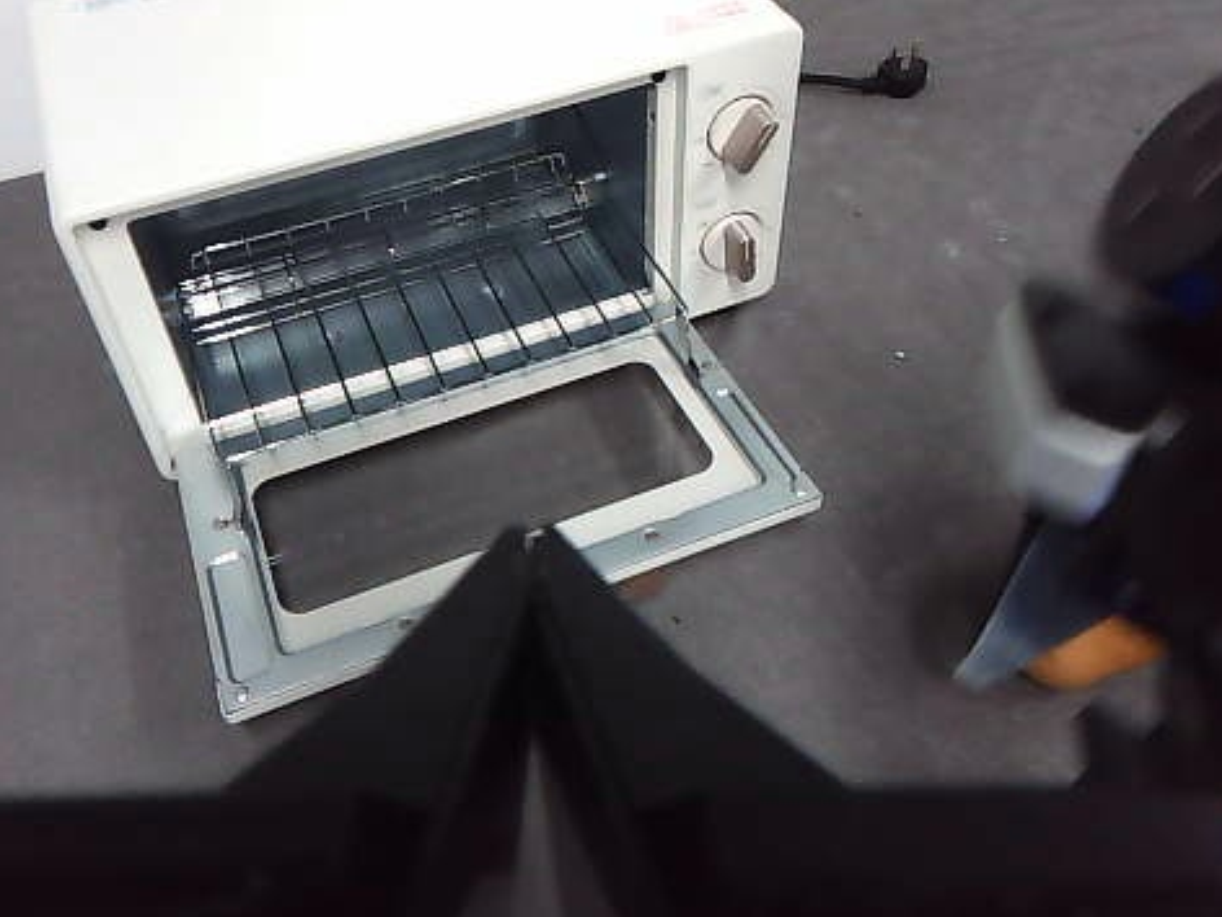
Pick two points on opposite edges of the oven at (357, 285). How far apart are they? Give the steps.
Real span ≈ 35.6 cm
Endpoints: (114, 370), (791, 134)
Span in the image = √((791 - 114)² + (370 - 134)²) = 717 px
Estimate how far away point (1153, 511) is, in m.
0.333
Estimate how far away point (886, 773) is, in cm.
51.1
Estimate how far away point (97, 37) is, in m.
0.609
